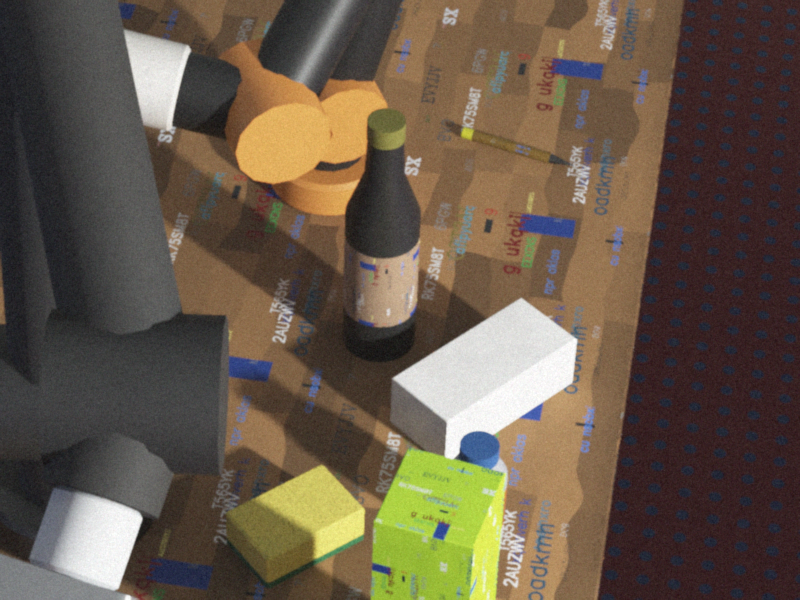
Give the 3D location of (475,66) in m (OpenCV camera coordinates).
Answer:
(0.070, -0.217, 2.412)

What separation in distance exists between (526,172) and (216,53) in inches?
12.78

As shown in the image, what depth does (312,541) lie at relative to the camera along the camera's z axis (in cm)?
194.2

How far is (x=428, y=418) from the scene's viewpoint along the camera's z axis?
6.651 feet

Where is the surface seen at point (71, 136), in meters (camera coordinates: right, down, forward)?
(-0.203, -0.101, 1.608)

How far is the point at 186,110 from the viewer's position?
201.7 centimetres

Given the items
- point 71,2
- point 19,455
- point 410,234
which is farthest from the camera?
point 410,234

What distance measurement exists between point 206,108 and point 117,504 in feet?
1.672

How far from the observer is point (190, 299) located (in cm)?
217.1

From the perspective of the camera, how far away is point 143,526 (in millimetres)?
1967

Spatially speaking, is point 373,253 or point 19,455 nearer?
point 19,455

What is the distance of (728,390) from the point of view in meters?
3.154

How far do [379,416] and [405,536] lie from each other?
371 millimetres

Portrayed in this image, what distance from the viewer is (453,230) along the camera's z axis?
2245 millimetres

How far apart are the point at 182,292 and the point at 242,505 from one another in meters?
0.279

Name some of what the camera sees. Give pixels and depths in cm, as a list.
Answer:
- bottle (381, 248): 203.8 cm
- sponge (294, 526): 194.5 cm

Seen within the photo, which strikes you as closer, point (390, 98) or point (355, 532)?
point (355, 532)

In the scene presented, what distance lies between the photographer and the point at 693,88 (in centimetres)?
357.8
